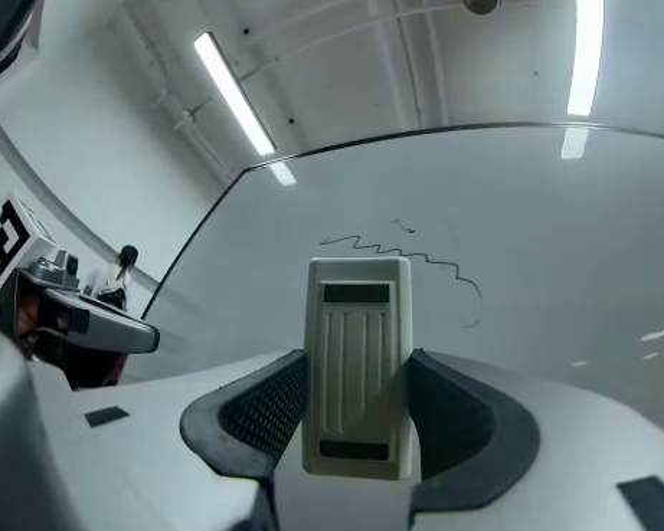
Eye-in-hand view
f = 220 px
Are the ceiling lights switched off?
No, they're on.
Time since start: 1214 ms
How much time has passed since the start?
1214 ms have passed since the start.
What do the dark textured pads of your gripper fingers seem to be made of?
Rubber or soft plastic.
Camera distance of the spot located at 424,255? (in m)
0.232
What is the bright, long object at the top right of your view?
It is a ceiling light.
